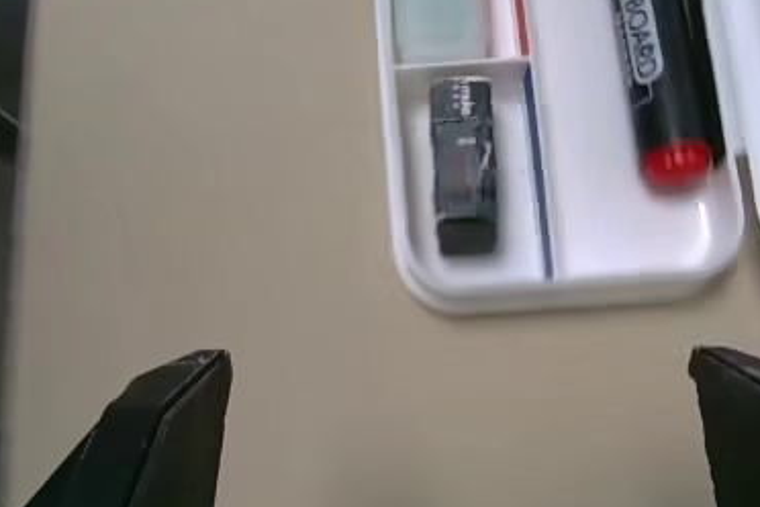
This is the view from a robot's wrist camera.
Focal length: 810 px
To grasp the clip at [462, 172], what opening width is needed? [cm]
1.6 centimetres.
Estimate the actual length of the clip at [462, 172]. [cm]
4.9 centimetres.
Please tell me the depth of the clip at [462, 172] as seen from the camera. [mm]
205 millimetres.
